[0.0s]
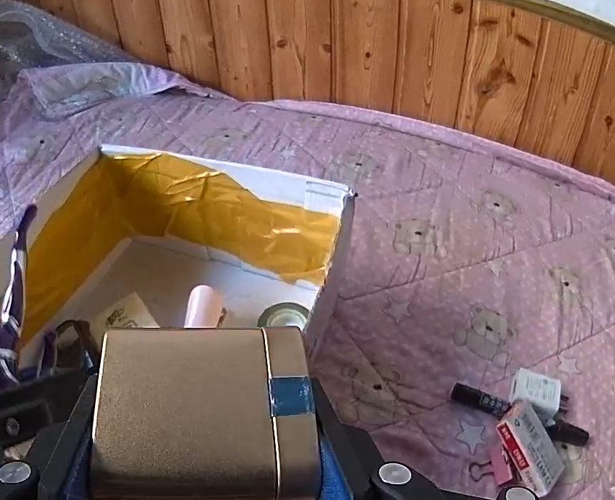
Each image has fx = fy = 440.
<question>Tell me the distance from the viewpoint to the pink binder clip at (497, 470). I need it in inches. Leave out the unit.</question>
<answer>11.2</answer>
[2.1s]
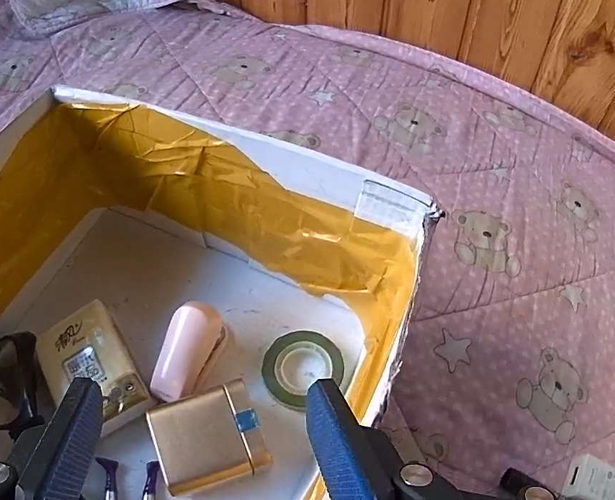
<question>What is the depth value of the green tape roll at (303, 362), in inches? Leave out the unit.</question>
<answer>10.2</answer>
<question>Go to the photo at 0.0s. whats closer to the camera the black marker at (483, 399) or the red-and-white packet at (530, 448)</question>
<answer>red-and-white packet</answer>
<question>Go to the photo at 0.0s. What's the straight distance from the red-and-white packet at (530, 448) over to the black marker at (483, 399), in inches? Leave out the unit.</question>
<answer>2.3</answer>
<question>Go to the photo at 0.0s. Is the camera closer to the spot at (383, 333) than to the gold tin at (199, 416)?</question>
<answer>no</answer>
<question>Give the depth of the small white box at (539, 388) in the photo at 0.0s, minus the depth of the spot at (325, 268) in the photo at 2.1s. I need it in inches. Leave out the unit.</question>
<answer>2.2</answer>
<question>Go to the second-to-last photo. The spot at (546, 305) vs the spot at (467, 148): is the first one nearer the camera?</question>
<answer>yes</answer>
